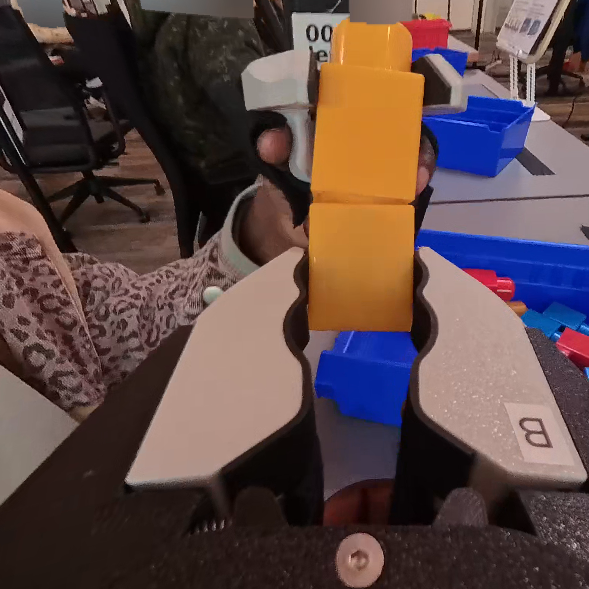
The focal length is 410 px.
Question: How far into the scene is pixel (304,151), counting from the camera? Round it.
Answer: Pixel (304,151) sits about 16 centimetres away.

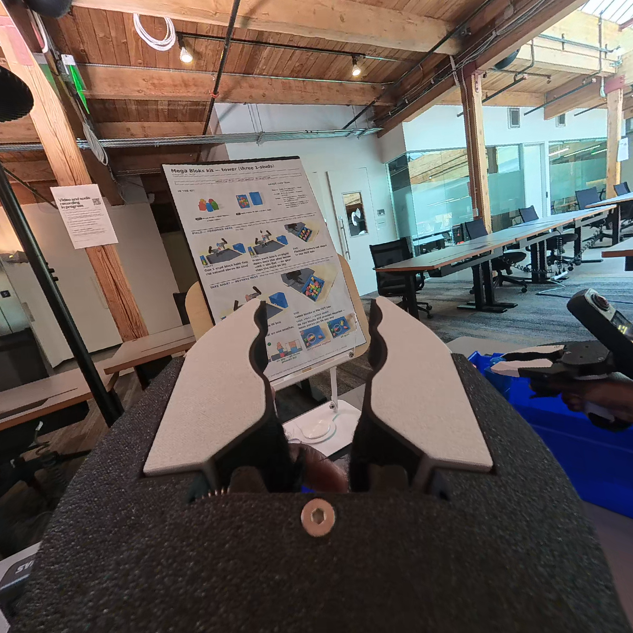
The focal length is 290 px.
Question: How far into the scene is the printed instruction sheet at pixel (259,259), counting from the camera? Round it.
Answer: The printed instruction sheet at pixel (259,259) sits about 55 centimetres away.

